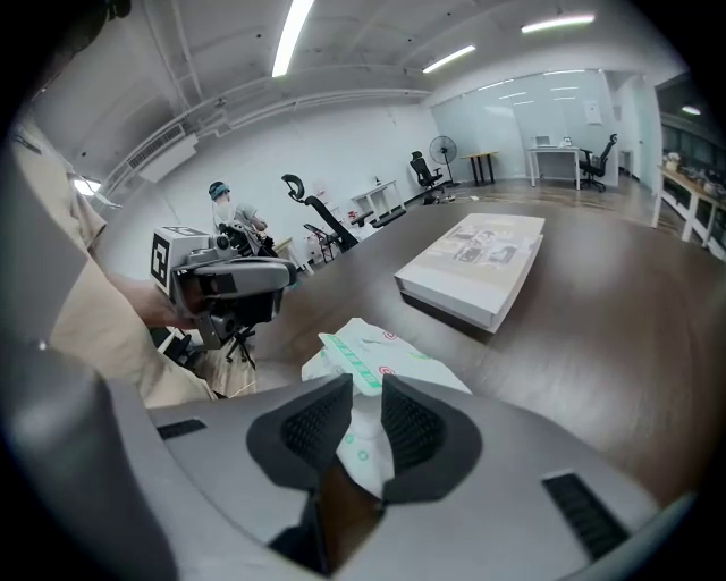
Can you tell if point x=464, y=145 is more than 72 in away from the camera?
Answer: yes
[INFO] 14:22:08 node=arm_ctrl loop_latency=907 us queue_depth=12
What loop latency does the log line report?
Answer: The log line reports a loop latency of 907 us.
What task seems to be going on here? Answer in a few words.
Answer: Handling a crumpled plastic packet
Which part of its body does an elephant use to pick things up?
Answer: An elephant uses its trunk to pick things up.
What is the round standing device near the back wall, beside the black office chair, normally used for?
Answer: It is a fan, used to move air and cool a room.
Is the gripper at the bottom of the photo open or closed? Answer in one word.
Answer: Open
